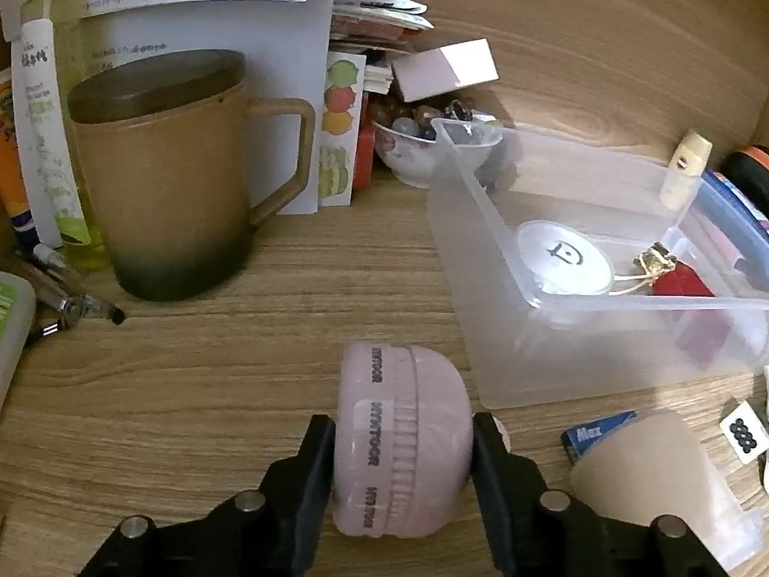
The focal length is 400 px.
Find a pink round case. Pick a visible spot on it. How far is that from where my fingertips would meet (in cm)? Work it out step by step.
Where the fingertips would meet: at (402, 428), depth ≈ 13.1 cm
Pink round case: at (405, 424), depth ≈ 9.1 cm
Forward = object depth - fingertip depth = 9.1 - 13.1 = -4.0 cm
Right of the fingertips ≈ 0.1 cm
Down from the fingertips ≈ -1.1 cm
Distance = √(forward² + right² + down²) = √((-4.0)² + 0.1² + (-1.1)²) = 4.1 cm
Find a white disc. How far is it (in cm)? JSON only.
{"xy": [564, 258], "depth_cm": 20.9}
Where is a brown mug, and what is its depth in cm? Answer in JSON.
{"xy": [170, 177], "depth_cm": 13.8}
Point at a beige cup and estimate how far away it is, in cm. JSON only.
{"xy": [659, 476], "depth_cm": 10.5}
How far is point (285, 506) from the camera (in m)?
0.075
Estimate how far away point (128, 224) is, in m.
0.146
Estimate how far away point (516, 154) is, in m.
0.247
